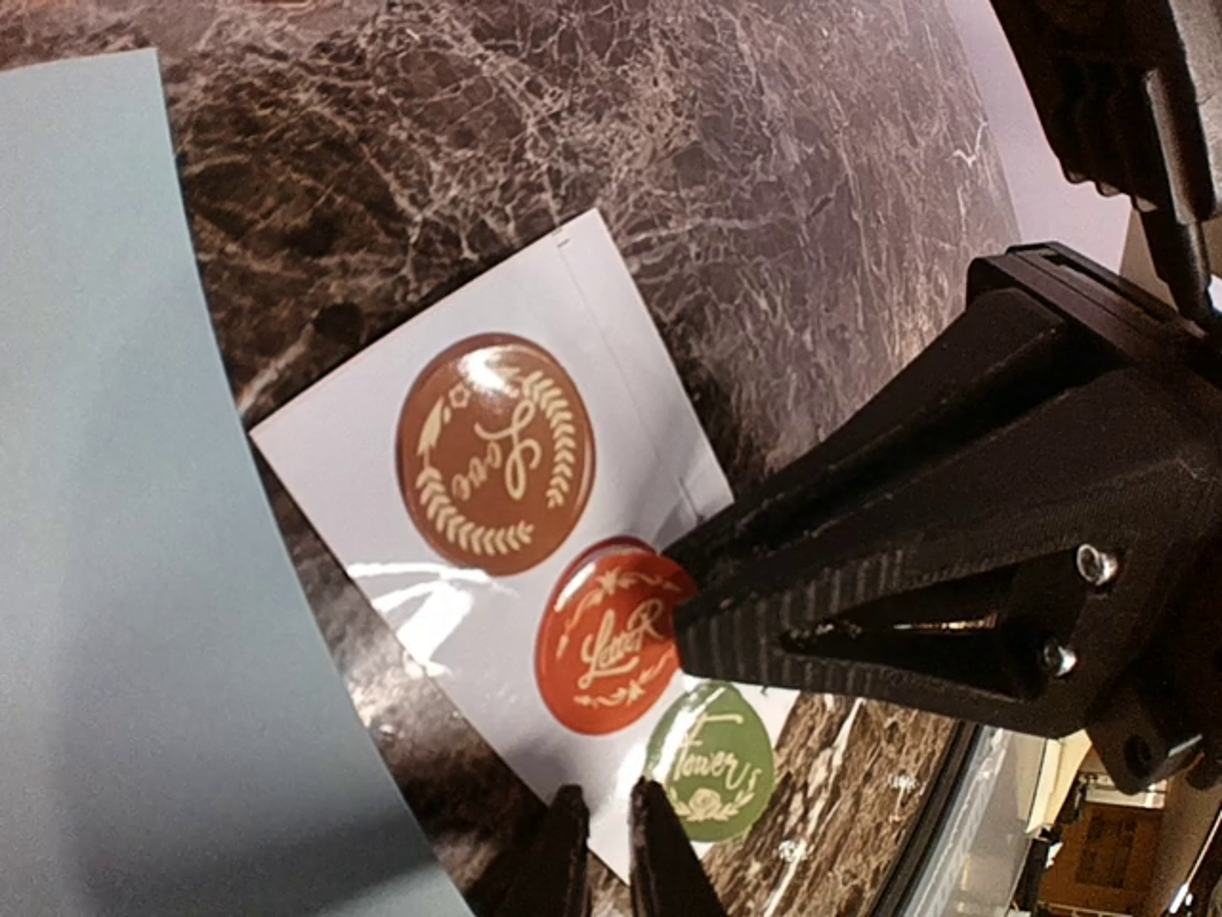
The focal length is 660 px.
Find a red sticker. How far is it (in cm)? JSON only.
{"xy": [608, 640], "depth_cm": 9.8}
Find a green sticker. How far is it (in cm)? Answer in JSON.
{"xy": [705, 763], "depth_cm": 11.1}
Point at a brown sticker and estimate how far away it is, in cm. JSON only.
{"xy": [493, 455], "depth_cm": 8.7}
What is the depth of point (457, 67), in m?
0.084
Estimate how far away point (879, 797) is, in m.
0.186
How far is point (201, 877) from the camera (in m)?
0.053
